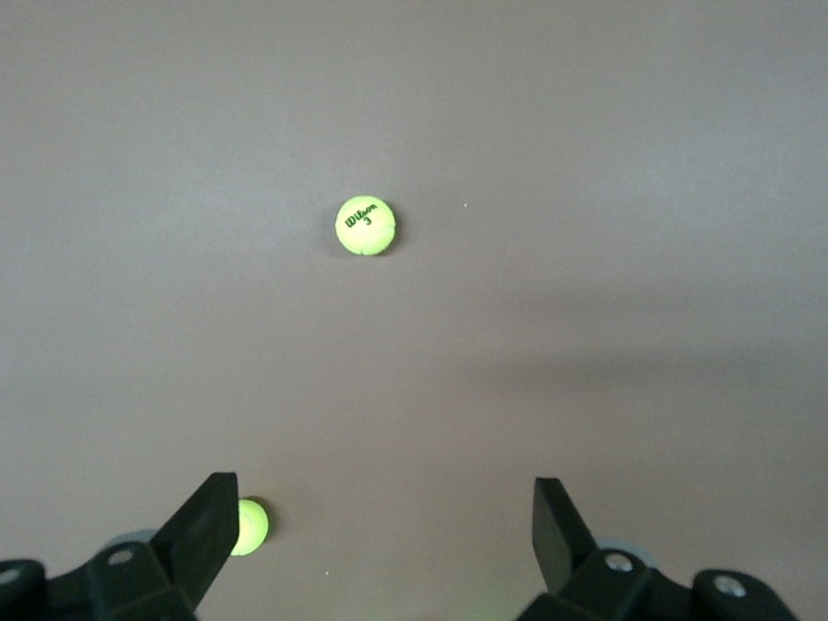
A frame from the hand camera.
The ball at (366, 225) right of the gripper? Answer in JSON.
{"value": false}
Based on the hand-eye camera, up or down to aim at the ball at (366, 225)? Answer in JSON.
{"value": "up"}
how much further does the gripper need to advance to be level with the ball at (366, 225)
Answer in cm. Answer in JSON.
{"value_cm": 40.7}
